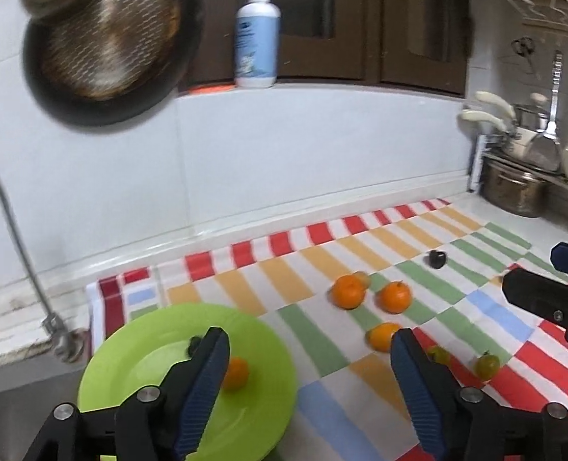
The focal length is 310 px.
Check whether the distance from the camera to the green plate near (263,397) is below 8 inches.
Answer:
no
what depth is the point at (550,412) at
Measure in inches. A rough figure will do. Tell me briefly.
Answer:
Seen from the camera, the point at (550,412) lies at a depth of 2 inches.
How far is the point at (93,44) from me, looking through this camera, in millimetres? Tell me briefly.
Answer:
The z-distance from the camera to the point at (93,44) is 249 millimetres.
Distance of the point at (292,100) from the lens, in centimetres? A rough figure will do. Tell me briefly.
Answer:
The point at (292,100) appears at a camera distance of 44 centimetres.
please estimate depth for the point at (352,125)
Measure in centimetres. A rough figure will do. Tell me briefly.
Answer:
The point at (352,125) sits 51 centimetres from the camera.
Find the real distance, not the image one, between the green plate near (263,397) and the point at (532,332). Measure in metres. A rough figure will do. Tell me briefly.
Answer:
Straight-line distance, the green plate near (263,397) to the point at (532,332): 0.34 metres.
